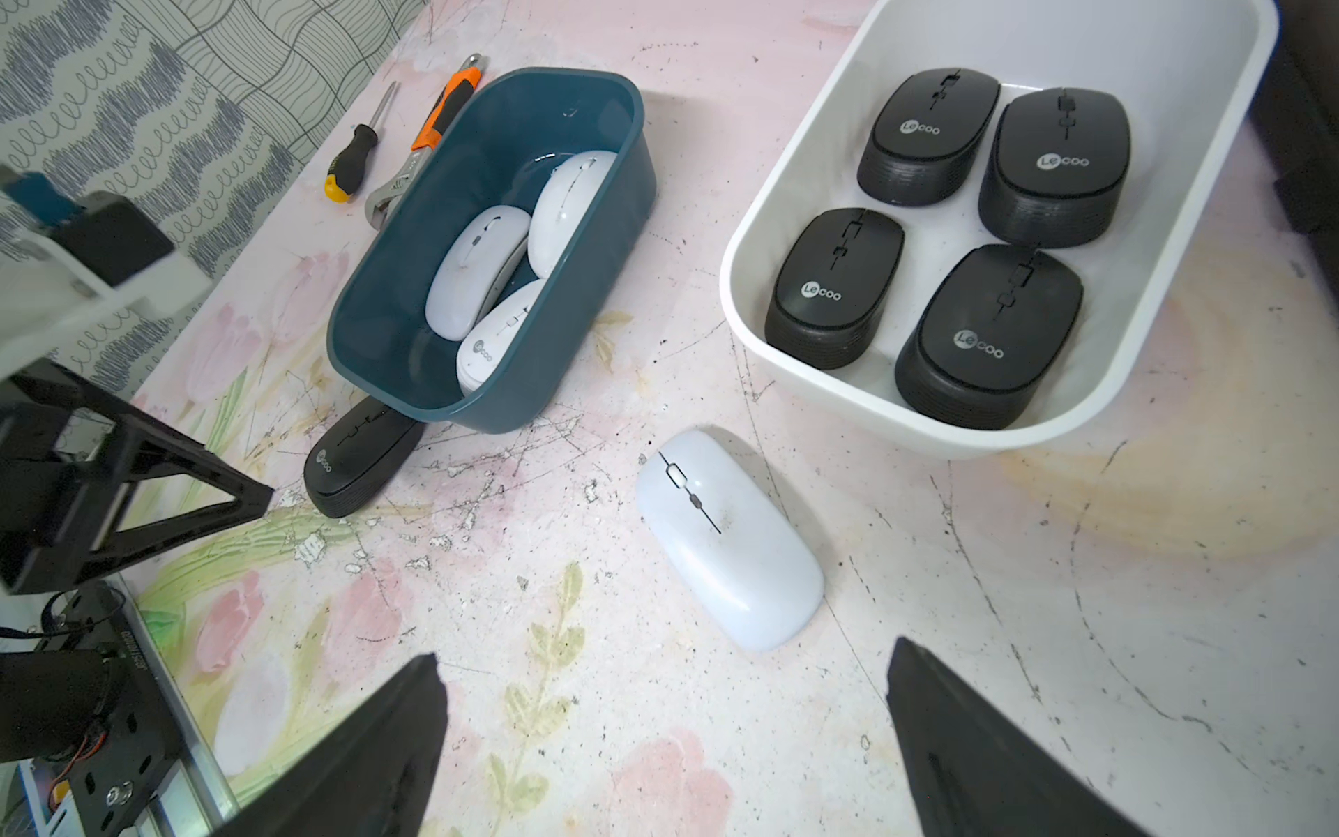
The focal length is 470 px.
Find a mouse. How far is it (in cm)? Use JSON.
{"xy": [727, 535], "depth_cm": 22.8}
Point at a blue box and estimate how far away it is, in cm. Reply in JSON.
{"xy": [406, 291], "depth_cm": 35.2}
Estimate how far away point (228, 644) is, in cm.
33.8
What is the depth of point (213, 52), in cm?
48.7
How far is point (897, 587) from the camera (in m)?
0.22
